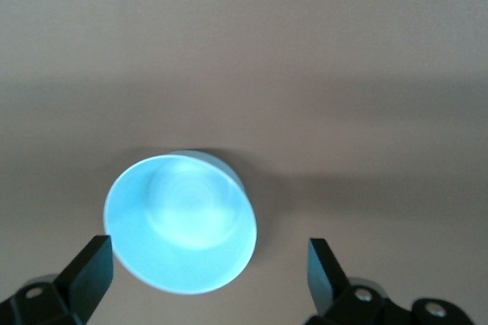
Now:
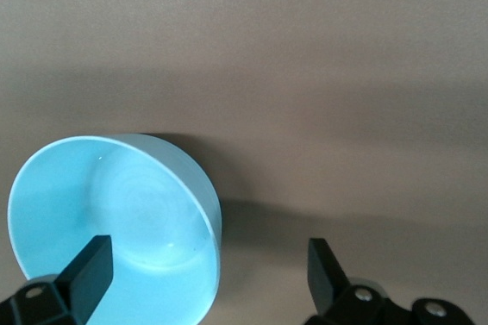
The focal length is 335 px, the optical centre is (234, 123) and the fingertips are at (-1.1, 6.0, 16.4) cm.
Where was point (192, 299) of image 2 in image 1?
[229, 263]
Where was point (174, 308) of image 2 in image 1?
[219, 268]
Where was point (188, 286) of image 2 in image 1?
[226, 254]
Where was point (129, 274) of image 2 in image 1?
[180, 251]
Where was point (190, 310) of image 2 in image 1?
[227, 271]
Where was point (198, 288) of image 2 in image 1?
[233, 254]
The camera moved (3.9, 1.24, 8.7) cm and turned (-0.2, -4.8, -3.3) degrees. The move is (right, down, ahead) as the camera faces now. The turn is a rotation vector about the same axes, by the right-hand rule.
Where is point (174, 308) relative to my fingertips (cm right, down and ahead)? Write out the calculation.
In image 1: (219, 268)
Lens distortion: small
With the camera's turn undone = (219, 268) rotated by (0.2, 4.8, 3.3) degrees = (239, 266)
Disparity in x = 239 - 174 = 65 px
Pixels from centre = 239 - 234 = 5 px
Depth = (focal length * move right - pixels from centre * move ahead) / disparity = (335 * 3.9 - 5 * 8.7) / 65 = (1306.5 - 43.5) / 65 = 1263 / 65 = 19.4 cm
Right of the camera ≈ -3.6 cm
Down from the camera ≈ 10.8 cm
From the fingertips = (right, down, depth) - fingertips = (-3.6, 10.8, 19.4) - (-1.1, 6.0, 16.4) = (-2.5, 4.8, 3.0) cm
Would the fingertips close on that exact spot? no
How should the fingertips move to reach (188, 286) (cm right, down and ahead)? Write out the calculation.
In image 1: (226, 254)
Lens distortion: small
With the camera's turn undone = (226, 254) rotated by (0.2, 4.8, 3.3) degrees = (247, 253)
Disparity in x = 247 - 188 = 59 px
Pixels from centre = 247 - 234 = 13 px
Depth = (focal length * move right - pixels from centre * move ahead) / disparity = (335 * 3.9 - 13 * 8.7) / 59 = (1306.5 - 113.1) / 59 = 1193.4 / 59 = 20.2 cm
Right of the camera ≈ -2.9 cm
Down from the camera ≈ 10.0 cm
From the fingertips = (right, down, depth) - fingertips = (-2.9, 10.0, 20.2) - (-1.1, 6.0, 16.4) = (-1.8, 4.0, 3.8) cm
Would the fingertips close on that exact spot? no
